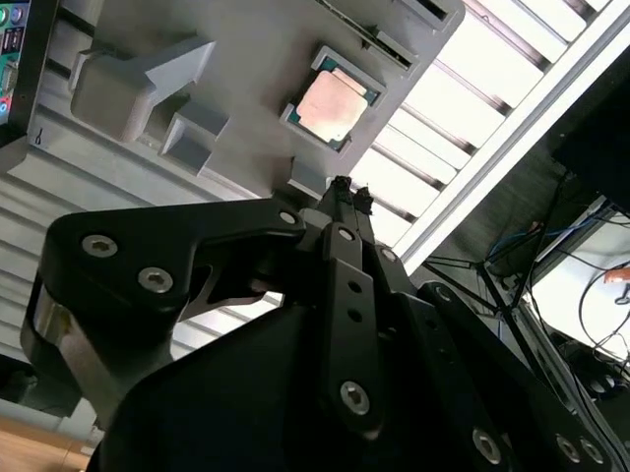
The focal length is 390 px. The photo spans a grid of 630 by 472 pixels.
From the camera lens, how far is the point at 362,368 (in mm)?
70

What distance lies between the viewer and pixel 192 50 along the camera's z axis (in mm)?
244

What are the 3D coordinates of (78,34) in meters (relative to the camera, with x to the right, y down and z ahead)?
(-0.174, -0.148, 0.286)

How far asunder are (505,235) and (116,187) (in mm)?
1346

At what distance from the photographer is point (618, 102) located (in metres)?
1.08

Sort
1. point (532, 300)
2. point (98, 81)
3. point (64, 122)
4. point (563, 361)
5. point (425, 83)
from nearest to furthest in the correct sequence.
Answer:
point (98, 81)
point (425, 83)
point (64, 122)
point (563, 361)
point (532, 300)

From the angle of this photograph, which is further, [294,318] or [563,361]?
[563,361]

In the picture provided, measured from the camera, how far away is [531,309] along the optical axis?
3.707 feet

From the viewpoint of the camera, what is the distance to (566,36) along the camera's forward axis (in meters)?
0.28

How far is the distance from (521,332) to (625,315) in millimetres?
649

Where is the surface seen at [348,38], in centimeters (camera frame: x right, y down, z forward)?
(2.6, -14.0, 27.8)

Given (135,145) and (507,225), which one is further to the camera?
(507,225)

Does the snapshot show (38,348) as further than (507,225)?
No

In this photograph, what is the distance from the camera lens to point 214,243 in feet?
0.30

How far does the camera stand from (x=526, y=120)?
0.32 m

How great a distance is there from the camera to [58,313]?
0.236 feet

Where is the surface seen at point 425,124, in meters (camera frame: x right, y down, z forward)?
(0.092, -0.090, 0.318)

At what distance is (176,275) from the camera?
7.5 cm

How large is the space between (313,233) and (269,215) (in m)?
0.02

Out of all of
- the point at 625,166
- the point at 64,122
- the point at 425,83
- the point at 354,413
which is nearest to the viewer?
the point at 354,413

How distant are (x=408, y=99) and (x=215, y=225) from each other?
0.25 metres

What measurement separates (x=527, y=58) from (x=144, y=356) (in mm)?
330

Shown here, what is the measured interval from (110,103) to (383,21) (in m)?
0.20
